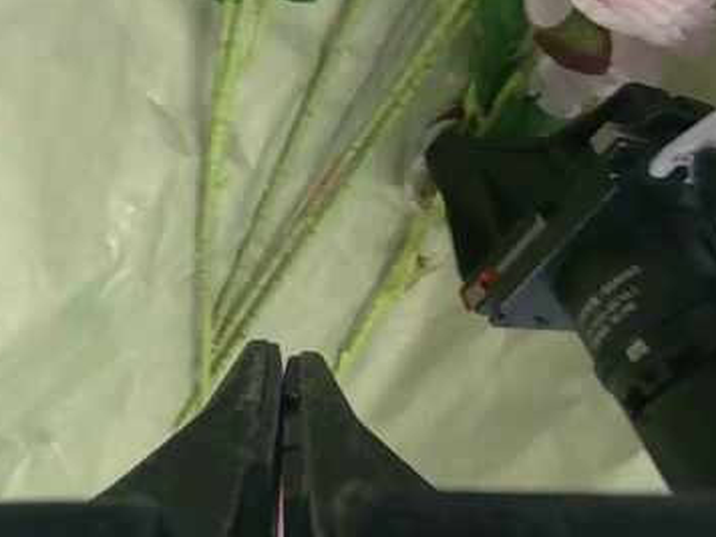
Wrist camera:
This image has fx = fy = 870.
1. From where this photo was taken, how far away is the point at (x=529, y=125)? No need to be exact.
Maybe 14 inches.
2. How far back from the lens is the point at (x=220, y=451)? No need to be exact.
About 4 inches from the camera.
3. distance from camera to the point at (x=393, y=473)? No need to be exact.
Roughly 3 inches from the viewpoint.
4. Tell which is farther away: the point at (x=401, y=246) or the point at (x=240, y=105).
The point at (x=401, y=246) is the more distant one.
